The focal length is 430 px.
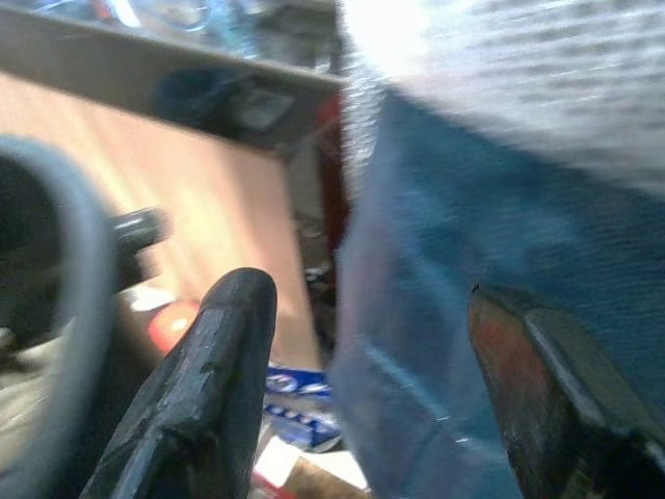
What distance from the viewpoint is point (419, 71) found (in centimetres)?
16.3

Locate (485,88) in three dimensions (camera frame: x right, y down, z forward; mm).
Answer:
(52, -55, 146)

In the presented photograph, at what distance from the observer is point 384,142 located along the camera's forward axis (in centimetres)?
22.5

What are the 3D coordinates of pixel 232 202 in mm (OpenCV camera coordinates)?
(-132, -57, 536)

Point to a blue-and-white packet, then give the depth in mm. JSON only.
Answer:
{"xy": [296, 399], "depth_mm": 766}

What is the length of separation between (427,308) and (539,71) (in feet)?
0.553

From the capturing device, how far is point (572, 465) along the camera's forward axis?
0.061m

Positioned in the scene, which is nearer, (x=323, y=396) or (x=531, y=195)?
(x=531, y=195)

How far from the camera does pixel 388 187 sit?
0.241m

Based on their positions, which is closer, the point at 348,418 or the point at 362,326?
the point at 362,326

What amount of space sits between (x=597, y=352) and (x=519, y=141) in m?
0.106

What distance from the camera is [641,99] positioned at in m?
0.117

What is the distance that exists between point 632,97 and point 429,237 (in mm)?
128

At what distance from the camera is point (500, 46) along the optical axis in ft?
0.433

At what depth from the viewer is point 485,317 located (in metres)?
0.091

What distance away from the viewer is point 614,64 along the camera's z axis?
0.378 feet

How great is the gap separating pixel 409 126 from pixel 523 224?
6.7 cm

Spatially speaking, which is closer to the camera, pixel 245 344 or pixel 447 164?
pixel 245 344
